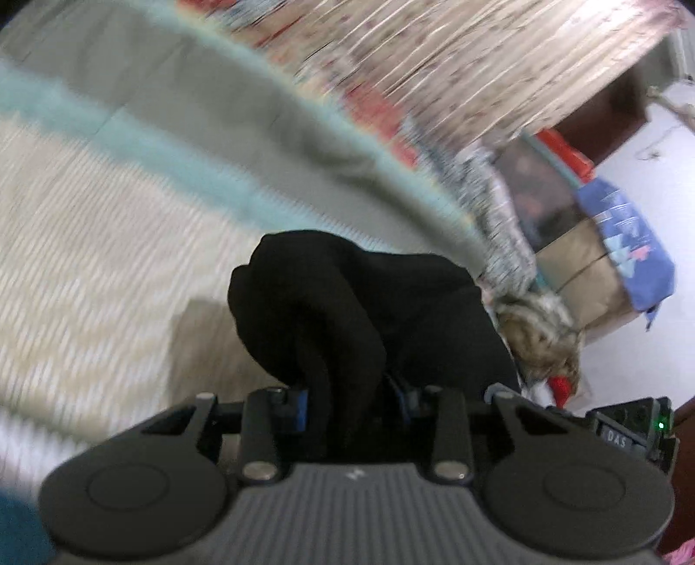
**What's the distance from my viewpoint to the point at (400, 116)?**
Around 105.6cm.

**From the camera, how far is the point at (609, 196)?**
79.9cm.

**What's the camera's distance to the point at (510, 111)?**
Looks like 127.0cm.

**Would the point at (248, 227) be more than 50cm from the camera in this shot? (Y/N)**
N

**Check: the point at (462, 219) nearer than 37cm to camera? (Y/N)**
N

